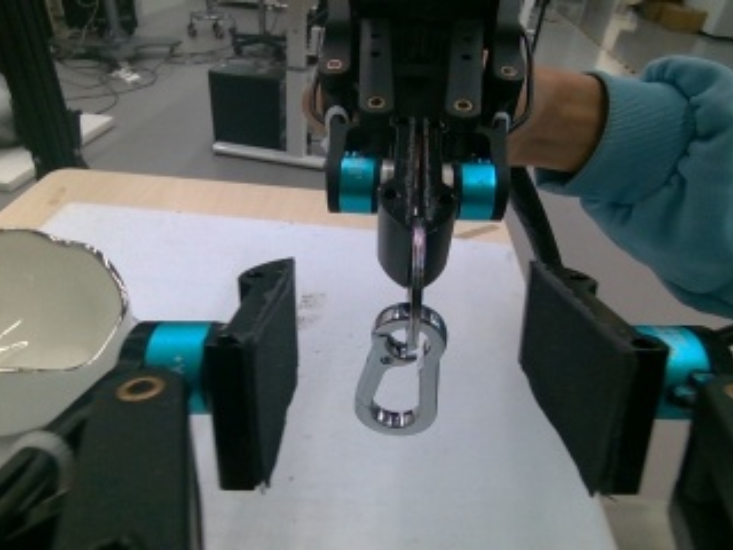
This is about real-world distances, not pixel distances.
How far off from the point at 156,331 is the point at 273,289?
0.02 meters

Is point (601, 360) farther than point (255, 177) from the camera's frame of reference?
No

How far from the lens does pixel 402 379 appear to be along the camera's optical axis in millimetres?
387

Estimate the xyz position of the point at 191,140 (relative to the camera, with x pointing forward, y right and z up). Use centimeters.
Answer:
(218.2, -77.6, 59.5)

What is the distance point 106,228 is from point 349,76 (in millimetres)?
453

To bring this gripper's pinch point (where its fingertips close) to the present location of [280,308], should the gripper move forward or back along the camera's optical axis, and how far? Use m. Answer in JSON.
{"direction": "back", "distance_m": 0.025}

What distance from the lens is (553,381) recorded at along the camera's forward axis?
0.09 m

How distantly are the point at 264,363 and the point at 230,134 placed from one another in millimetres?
2204

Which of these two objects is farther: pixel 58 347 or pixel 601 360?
pixel 58 347

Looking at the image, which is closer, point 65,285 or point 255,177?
point 65,285

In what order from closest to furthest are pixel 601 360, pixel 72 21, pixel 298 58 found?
pixel 601 360 < pixel 298 58 < pixel 72 21

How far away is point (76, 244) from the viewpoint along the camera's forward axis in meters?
0.34

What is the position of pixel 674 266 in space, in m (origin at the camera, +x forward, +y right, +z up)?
(0.287, 0.178, 0.005)

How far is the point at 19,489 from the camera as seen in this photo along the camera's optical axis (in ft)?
0.18

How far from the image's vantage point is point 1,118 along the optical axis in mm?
1765

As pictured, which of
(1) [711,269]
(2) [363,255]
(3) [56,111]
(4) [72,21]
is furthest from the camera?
(4) [72,21]

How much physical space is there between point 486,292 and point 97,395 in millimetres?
451

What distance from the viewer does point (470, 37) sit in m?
0.15

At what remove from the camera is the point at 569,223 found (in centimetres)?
191.3

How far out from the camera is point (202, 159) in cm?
203.7

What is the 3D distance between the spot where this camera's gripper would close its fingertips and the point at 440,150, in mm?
52

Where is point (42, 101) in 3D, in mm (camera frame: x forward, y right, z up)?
(1115, -741, 396)

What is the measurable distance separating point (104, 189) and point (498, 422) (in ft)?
1.77

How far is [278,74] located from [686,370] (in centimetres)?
214.5

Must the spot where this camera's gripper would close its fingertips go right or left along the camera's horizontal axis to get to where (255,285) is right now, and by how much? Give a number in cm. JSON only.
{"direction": "left", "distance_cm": 3.0}

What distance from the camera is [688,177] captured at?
25.9 centimetres

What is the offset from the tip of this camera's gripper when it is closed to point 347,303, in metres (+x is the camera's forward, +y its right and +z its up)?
(0.342, -0.027, -0.020)
